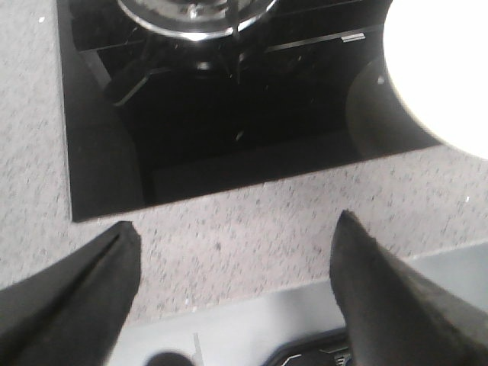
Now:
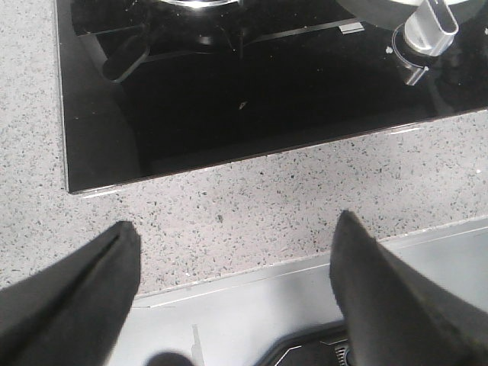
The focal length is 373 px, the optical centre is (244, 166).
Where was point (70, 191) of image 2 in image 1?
[74, 220]
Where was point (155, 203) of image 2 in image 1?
[155, 231]
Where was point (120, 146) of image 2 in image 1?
[121, 175]
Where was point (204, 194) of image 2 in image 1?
[203, 221]
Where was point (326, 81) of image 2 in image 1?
[321, 109]
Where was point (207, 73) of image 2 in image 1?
[205, 102]
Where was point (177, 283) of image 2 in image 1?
[177, 309]
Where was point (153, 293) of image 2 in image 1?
[154, 319]
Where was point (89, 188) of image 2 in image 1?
[92, 216]
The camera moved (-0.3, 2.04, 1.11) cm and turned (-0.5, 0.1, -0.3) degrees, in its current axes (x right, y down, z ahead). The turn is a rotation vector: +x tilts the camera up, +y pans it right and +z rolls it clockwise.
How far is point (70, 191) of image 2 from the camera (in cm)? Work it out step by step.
Match in image 1: (74, 220)
Lens distortion: small
With the camera's turn undone = (74, 220) rotated by (0.5, -0.1, 0.3) degrees = (73, 216)
Parallax in y = 216 - 191 = 25 px
Pixels from centre = 216 - 166 = 50 px
Depth = (focal length * move down - pixels from centre * move ahead) / parallax = (373 * 2.04 - 50 * 1.11) / 25 = (760.92 - 55.5) / 25 = 705.42 / 25 = 28.2 cm
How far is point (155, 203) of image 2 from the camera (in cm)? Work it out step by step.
Match in image 1: (155, 231)
Lens distortion: small
With the camera's turn undone = (155, 231) rotated by (0.5, -0.1, 0.3) degrees = (154, 227)
Parallax in y = 227 - 203 = 24 px
Pixels from centre = 227 - 166 = 61 px
Depth = (focal length * move down - pixels from centre * move ahead) / parallax = (373 * 2.04 - 61 * 1.11) / 24 = (760.92 - 67.71) / 24 = 693.21 / 24 = 28.9 cm
